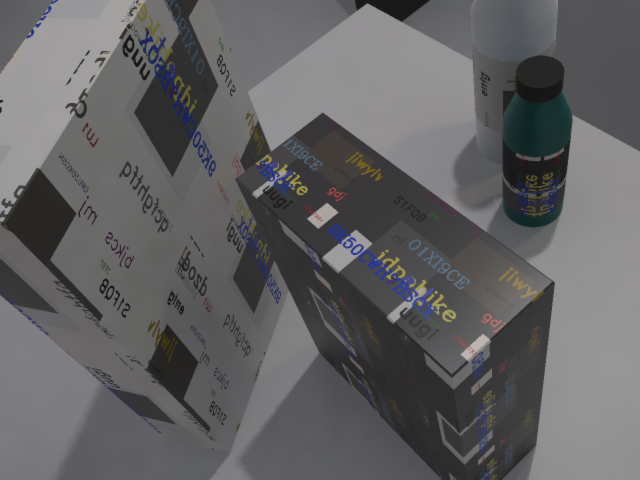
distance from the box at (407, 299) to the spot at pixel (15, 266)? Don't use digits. Seventeen centimetres.
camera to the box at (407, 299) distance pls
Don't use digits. Thirty centimetres.
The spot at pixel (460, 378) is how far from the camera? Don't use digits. Twenty-nine centimetres.
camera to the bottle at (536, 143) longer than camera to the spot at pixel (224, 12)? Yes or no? No.
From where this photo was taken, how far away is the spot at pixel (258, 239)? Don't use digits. Fifty centimetres.
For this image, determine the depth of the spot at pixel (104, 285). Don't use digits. Thirty-four centimetres.
